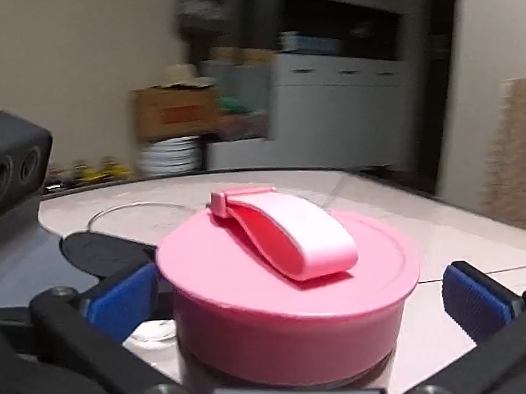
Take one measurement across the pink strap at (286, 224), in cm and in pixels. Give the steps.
Physical size ≈ 2.0 cm
Edge pixels: (261, 253), (307, 201)
Apparent size = sqrt((307 - 261)^2 + (253 - 201)^2) = 69 px
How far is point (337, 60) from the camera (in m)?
2.77
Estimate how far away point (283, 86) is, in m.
2.54
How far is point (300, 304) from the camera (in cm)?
10.0
